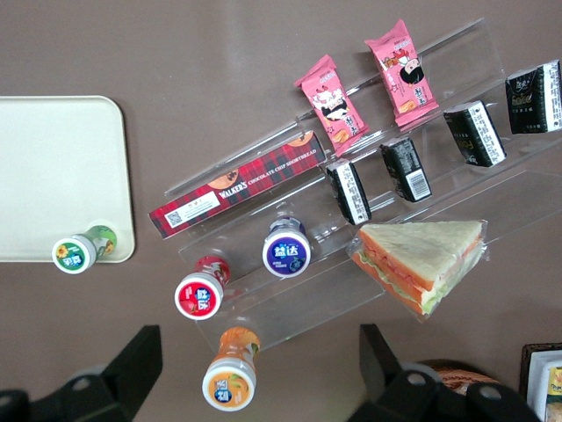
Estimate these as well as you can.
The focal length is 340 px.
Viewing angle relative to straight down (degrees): 12°
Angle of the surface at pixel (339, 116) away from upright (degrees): 89°
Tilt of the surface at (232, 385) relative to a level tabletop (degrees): 3°
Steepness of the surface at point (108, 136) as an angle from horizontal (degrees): 1°
